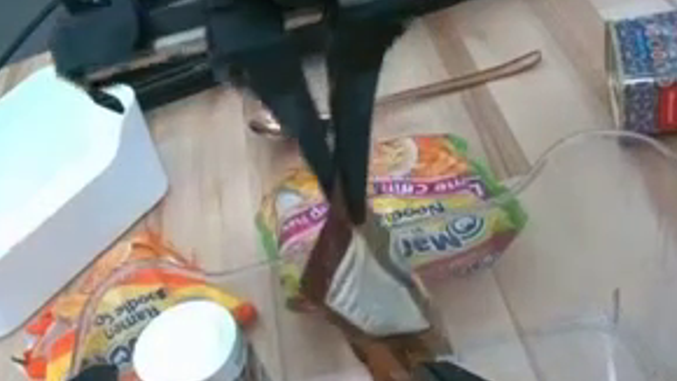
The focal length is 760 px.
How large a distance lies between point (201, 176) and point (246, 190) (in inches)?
1.91

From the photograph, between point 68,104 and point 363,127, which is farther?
point 68,104

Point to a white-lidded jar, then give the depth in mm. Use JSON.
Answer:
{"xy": [185, 347], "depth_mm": 293}

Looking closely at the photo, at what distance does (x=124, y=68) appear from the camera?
0.944ft

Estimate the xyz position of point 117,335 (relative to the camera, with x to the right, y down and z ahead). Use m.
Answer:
(-0.123, 0.081, 0.407)

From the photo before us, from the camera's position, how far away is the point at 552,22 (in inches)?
23.33

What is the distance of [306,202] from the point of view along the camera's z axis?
442 millimetres

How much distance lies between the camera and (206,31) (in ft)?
0.90

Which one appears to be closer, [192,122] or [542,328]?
[542,328]

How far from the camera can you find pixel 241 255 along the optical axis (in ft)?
1.61

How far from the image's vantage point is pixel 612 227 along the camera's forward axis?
0.43m

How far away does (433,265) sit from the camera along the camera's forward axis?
40.8 cm

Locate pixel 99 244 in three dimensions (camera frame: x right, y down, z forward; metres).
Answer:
(-0.171, 0.038, 0.523)

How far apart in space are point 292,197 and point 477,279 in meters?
0.11

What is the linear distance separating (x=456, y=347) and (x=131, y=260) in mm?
200

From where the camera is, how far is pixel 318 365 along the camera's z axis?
41.0cm

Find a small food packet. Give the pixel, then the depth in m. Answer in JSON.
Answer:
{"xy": [367, 298], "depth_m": 0.273}

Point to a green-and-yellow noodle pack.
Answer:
[405,216]

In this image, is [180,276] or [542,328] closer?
[542,328]

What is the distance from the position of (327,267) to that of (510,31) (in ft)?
1.23
